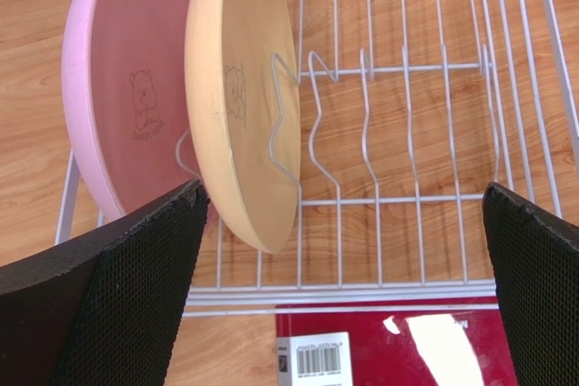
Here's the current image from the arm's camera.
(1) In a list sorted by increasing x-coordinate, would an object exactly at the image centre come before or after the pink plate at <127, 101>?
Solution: after
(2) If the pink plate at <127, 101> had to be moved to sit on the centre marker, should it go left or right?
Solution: right
